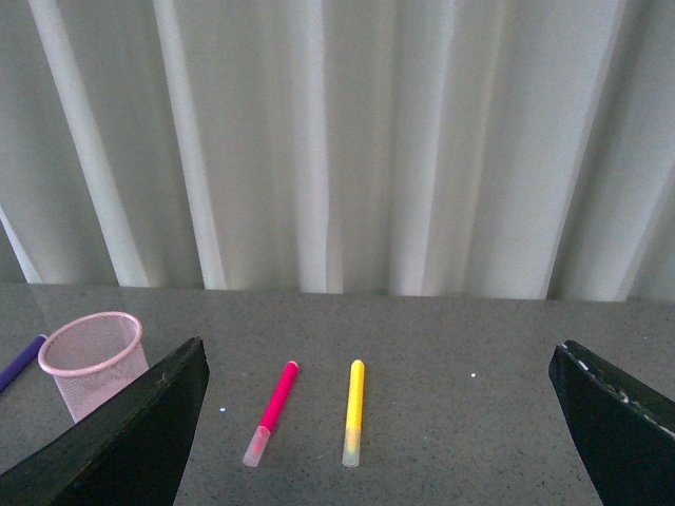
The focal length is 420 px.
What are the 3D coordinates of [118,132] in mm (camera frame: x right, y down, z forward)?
(-293, -168, 556)

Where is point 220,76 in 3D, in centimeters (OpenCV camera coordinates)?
(-14.4, -22.4, 51.4)

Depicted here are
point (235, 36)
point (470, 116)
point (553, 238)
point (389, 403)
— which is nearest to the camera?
point (389, 403)

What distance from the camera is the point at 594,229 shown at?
612 mm

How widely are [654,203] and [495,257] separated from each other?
211mm

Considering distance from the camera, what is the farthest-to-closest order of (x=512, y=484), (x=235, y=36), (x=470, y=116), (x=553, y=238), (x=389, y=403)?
(x=553, y=238) > (x=470, y=116) > (x=235, y=36) > (x=389, y=403) > (x=512, y=484)

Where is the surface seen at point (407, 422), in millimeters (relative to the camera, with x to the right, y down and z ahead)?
(73, 171, 437)

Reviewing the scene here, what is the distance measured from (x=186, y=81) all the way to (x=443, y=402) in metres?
0.47

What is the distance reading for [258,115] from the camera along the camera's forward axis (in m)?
0.57

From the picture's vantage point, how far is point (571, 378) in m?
0.09

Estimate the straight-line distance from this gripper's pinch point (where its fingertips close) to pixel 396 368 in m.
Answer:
0.43

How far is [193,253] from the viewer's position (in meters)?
0.69

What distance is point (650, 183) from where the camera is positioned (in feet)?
1.77

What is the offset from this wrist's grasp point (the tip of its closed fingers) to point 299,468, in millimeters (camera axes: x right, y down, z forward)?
(-44, 175, 291)

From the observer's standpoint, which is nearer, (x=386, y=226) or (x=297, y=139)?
(x=297, y=139)

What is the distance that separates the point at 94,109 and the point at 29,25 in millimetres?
141

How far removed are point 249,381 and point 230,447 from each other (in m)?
0.09

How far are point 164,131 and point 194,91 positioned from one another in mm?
113

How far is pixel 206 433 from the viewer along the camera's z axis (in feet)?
1.40

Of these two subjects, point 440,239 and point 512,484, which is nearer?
point 512,484

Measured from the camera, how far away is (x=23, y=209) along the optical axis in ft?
2.05

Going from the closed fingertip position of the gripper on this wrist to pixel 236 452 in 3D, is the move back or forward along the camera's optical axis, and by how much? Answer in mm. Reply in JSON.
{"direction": "forward", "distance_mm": 306}

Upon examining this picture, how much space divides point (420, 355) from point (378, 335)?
64mm

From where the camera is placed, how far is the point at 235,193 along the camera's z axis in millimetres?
595

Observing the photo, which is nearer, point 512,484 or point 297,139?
point 512,484

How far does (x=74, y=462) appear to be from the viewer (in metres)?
0.06

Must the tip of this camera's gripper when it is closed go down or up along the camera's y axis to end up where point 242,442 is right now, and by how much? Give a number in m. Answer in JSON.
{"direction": "down", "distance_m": 0.161}
